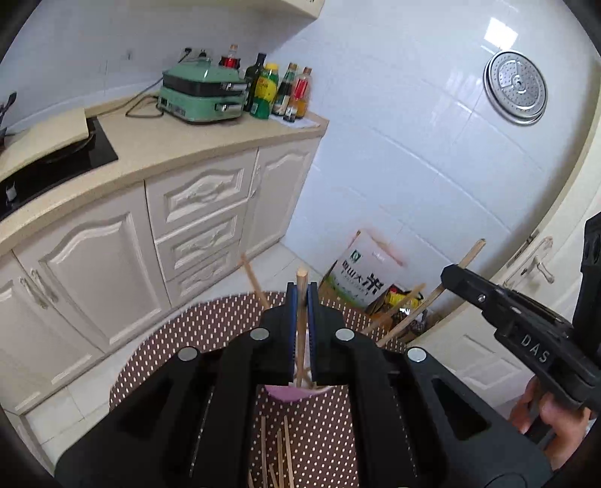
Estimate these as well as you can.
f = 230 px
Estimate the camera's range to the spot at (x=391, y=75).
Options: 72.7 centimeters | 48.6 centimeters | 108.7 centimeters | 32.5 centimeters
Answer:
72.7 centimeters
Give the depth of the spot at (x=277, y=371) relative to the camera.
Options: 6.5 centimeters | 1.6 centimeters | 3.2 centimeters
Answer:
6.5 centimeters
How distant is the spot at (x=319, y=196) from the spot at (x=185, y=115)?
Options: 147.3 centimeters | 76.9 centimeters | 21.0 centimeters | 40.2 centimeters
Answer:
76.9 centimeters
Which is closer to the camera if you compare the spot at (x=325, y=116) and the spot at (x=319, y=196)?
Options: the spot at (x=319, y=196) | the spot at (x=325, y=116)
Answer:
the spot at (x=325, y=116)
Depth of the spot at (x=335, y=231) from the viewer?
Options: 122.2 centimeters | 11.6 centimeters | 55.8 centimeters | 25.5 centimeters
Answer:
122.2 centimeters
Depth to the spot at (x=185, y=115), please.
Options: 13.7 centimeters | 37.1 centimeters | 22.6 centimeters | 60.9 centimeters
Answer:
60.9 centimeters
